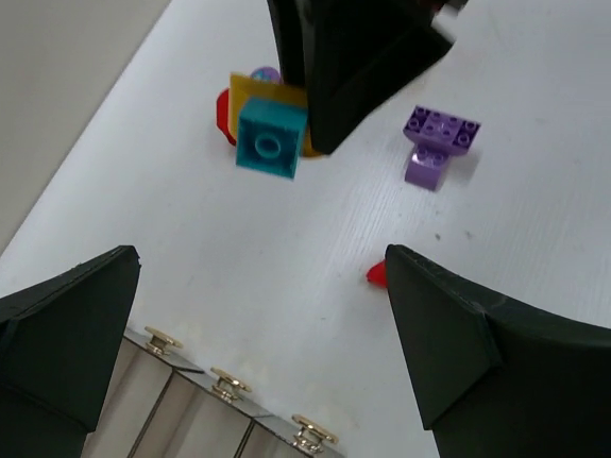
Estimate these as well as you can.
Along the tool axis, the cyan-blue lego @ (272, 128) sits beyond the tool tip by 2.7 inches.
